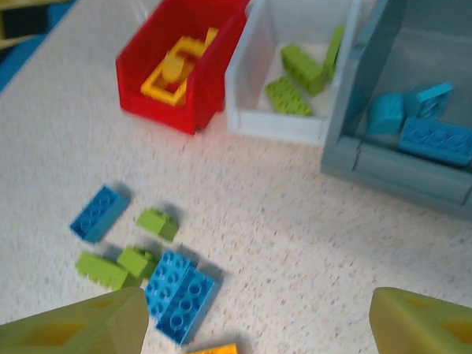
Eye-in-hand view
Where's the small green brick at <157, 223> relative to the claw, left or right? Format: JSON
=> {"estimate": "left"}
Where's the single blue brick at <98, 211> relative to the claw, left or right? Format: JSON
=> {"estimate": "left"}
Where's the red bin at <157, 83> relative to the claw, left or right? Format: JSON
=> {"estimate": "left"}
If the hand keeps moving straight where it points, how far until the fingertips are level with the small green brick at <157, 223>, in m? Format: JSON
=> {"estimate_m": 0.203}
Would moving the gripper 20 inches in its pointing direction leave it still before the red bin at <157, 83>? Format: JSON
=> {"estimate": false}
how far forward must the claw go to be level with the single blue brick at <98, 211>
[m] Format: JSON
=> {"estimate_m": 0.239}
